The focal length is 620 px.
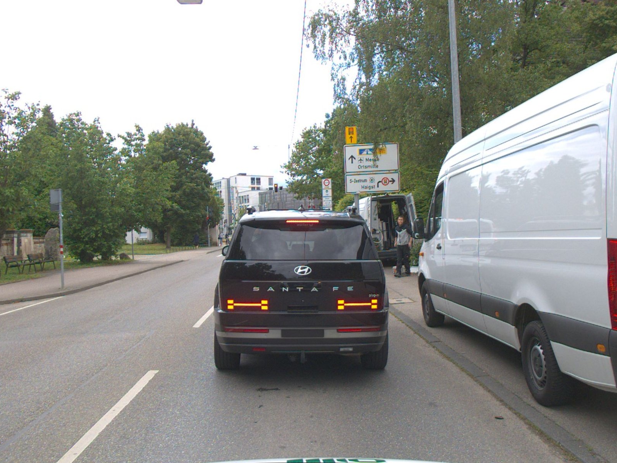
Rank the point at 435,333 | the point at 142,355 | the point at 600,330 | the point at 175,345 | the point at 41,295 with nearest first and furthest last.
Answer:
the point at 600,330
the point at 142,355
the point at 175,345
the point at 435,333
the point at 41,295

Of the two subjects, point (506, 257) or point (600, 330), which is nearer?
point (600, 330)

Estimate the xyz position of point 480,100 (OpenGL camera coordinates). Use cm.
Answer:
(500, 364, -1813)

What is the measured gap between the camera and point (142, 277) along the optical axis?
78.5 ft

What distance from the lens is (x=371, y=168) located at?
2293 centimetres

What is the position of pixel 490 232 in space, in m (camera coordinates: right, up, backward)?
(1.94, -0.02, -6.64)

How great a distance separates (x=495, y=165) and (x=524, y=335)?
1.75m

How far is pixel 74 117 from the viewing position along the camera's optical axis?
30750 millimetres

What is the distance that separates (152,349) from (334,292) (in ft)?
10.3

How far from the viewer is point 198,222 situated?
71.2 m

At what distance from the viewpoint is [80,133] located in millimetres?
30587

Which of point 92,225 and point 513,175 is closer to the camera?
point 513,175

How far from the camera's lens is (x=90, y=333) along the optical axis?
32.2ft

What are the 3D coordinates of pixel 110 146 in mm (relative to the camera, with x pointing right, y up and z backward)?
(-10507, 4304, -32936)

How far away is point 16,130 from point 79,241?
32.4 feet

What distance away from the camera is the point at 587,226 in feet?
14.7

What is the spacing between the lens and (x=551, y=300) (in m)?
5.12

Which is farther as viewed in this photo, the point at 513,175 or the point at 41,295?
the point at 41,295

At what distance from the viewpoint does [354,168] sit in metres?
23.0

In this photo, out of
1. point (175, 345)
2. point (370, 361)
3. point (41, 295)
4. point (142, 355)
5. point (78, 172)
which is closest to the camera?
point (370, 361)

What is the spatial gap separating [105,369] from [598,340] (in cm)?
502

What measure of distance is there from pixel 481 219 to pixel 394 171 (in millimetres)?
16197

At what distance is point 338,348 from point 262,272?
101cm
